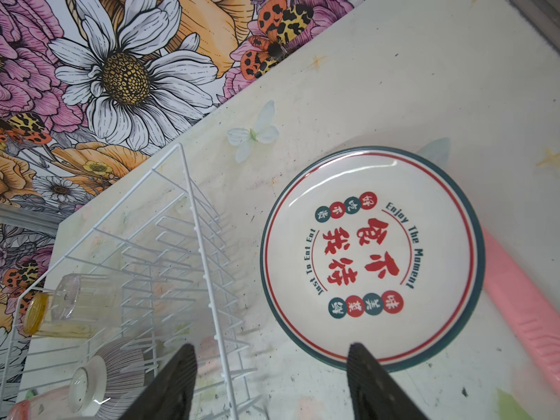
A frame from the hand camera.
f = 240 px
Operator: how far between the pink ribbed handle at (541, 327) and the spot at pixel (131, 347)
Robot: 42.8 centimetres.
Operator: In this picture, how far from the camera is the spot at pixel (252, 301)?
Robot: 30.6 centimetres.
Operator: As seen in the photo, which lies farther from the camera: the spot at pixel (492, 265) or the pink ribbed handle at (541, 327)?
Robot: The spot at pixel (492, 265).
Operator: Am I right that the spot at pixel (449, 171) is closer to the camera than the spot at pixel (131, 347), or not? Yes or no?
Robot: Yes.
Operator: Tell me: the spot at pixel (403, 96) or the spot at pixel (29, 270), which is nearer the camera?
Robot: The spot at pixel (403, 96).
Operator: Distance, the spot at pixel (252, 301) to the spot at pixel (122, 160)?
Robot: 53.3 centimetres.
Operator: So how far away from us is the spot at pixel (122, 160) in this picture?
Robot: 60.3 centimetres.
